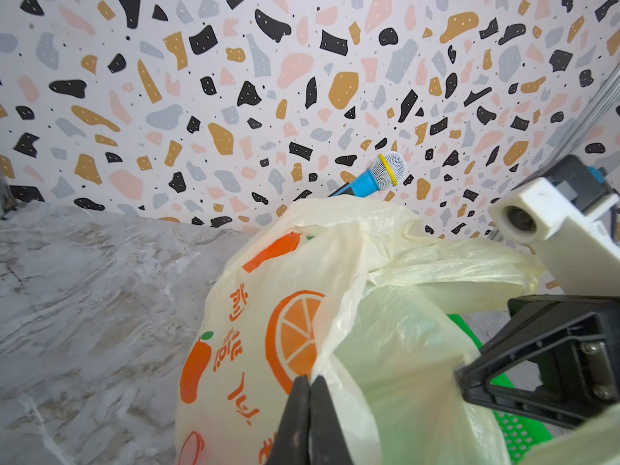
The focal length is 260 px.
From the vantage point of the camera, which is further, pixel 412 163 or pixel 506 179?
pixel 506 179

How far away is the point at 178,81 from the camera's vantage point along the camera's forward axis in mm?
455

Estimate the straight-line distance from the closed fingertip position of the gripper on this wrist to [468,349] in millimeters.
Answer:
121

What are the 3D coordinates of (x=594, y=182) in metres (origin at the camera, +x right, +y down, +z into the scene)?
(0.167, -0.027, 0.151)

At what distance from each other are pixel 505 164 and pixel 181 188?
80.9 cm

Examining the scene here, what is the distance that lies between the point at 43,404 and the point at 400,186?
71.0cm

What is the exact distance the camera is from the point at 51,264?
1.321 feet

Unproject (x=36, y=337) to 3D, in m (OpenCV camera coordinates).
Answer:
(-0.339, 0.121, 0.319)

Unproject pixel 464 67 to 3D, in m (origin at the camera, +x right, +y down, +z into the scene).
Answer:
(0.313, -0.311, 0.538)

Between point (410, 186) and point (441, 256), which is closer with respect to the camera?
point (441, 256)

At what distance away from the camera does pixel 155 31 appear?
41.6 centimetres

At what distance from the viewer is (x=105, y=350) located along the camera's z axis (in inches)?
12.98

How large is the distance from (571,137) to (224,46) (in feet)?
2.752

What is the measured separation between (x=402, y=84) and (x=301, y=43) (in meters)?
0.214

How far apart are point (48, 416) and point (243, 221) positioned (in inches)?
17.01

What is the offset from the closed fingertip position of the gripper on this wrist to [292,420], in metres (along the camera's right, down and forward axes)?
(-0.005, -0.007, -0.021)

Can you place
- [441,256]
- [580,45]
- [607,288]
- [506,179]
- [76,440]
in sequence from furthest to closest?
1. [506,179]
2. [580,45]
3. [76,440]
4. [441,256]
5. [607,288]

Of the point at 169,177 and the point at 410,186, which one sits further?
the point at 410,186

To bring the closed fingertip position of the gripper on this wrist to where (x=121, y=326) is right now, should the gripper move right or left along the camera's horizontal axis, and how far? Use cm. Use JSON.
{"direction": "left", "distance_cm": 26.3}

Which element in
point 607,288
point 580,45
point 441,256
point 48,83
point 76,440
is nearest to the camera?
point 607,288

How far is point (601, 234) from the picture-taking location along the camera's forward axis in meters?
0.147

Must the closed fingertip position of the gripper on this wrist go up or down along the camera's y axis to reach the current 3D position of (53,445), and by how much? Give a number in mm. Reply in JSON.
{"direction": "down", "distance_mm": 141}

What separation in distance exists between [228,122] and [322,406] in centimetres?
52.1

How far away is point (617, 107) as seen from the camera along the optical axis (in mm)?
610

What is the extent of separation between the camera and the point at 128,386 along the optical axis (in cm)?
30.5

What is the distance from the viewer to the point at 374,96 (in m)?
0.536

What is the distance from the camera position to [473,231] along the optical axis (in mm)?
809
